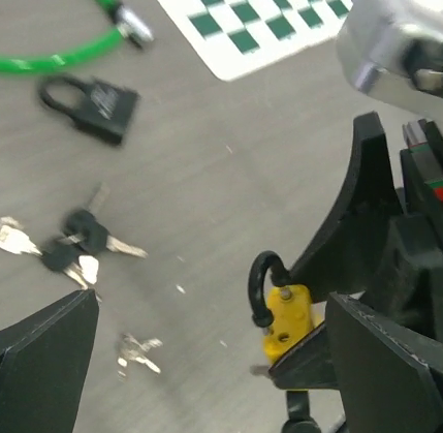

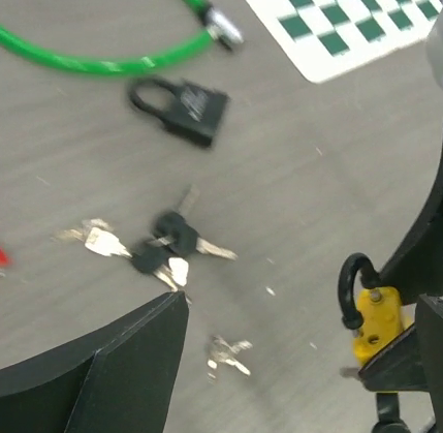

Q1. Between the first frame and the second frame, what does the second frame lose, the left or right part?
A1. right

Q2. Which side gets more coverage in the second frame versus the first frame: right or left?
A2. left

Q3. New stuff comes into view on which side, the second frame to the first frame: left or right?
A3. right

